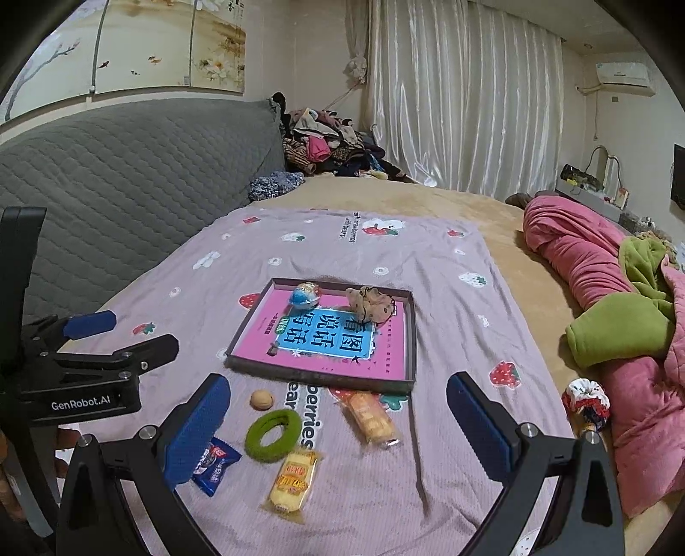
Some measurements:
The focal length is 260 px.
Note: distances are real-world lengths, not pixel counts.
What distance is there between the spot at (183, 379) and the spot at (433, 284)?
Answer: About 55.4 centimetres
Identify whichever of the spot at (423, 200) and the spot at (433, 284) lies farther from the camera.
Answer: The spot at (423, 200)
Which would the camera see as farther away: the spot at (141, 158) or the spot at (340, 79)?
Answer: The spot at (340, 79)
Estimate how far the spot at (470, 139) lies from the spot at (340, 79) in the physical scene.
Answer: About 142.9 centimetres
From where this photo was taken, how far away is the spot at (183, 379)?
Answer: About 37.1 centimetres
